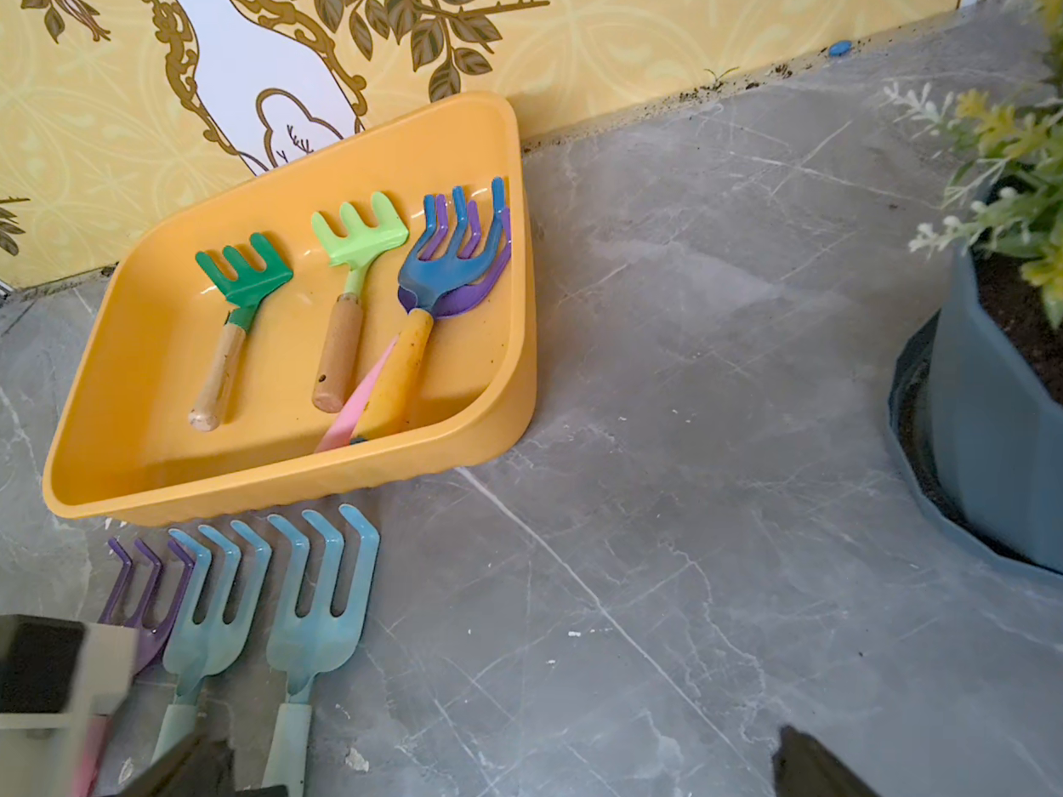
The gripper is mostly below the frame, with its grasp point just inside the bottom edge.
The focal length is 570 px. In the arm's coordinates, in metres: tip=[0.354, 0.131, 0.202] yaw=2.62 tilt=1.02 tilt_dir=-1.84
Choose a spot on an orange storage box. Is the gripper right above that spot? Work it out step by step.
Orange storage box: at (144, 496)
Where the gripper would land: (647, 776)
Error right in the picture ≈ -0.266 m
Error up in the picture ≈ 0.133 m
Picture right, in the arm's axes = (cos(yaw), sin(yaw)) = (cos(2.62), sin(2.62)) = (-0.867, 0.498)
Picture up, in the arm's axes = (-sin(yaw), cos(yaw)) = (-0.498, -0.867)
Move = error right · picture right + error up · picture up = -0.266 · (-0.867, 0.498) + 0.133 · (-0.498, -0.867) = (0.164, -0.248) m
New position = tip + move = (0.354, 0.131) + (0.164, -0.248) = (0.518, -0.117) m
Length of the move = √(0.164² + (-0.248)²) = 0.297 m
Lined up (within 0.02 m)? 0.297 ≥ 0.02, so no
